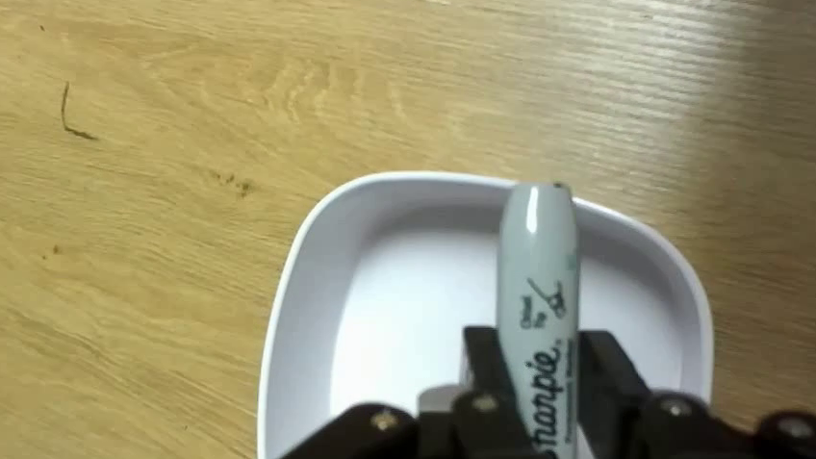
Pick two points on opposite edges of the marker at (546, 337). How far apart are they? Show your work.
Real size ≈ 1.7 cm
Edge pixels: (498, 337), (576, 337)
Size in the image = 576 - 498 = 78 px
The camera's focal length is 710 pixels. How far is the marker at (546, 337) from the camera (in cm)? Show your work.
Distance = focal length · real size / size in the image = 710 · 1.7 / 78 = 15.5 cm
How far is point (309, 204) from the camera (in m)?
0.361
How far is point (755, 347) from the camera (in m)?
0.295
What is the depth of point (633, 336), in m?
0.305
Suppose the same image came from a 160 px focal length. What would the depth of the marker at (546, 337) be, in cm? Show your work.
Distance = focal length · real size / size in the image = 160 · 1.7 / 78 = 3.5 cm
